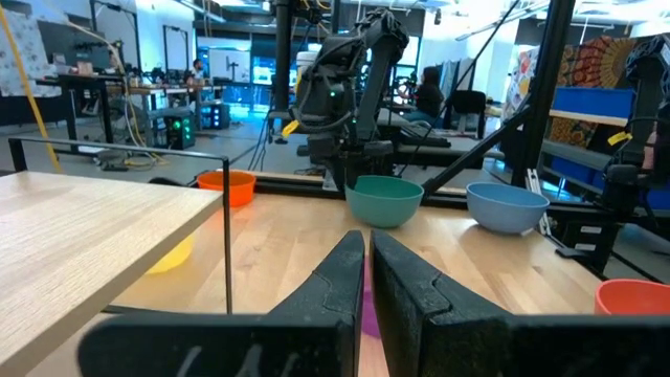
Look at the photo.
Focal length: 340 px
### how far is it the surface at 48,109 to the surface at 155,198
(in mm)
Approximately 5585 mm.

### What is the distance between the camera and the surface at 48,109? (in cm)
Approximately 438.3 cm.

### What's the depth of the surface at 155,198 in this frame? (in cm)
Approximately 28.2 cm.

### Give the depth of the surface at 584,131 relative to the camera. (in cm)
Approximately 288.3 cm.

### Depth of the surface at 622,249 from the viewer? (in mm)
Approximately 2672 mm.

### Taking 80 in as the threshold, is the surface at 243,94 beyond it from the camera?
Yes.

